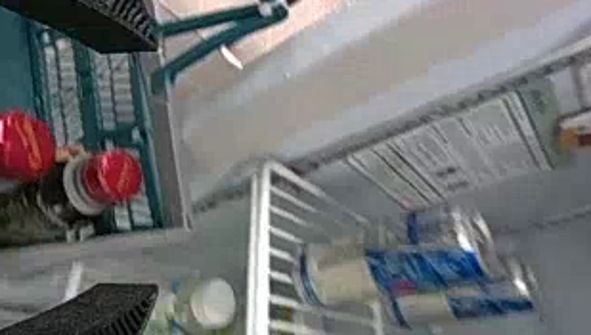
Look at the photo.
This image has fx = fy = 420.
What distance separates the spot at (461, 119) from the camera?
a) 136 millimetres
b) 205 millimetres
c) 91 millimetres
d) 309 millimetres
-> d
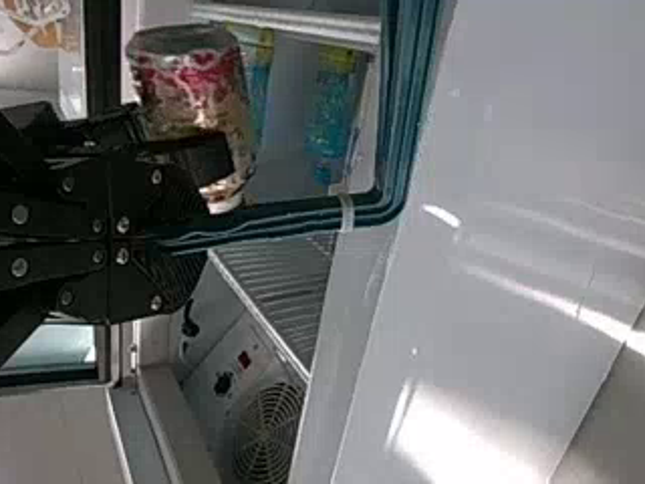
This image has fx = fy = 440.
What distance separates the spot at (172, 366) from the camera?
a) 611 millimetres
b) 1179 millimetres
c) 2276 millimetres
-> a
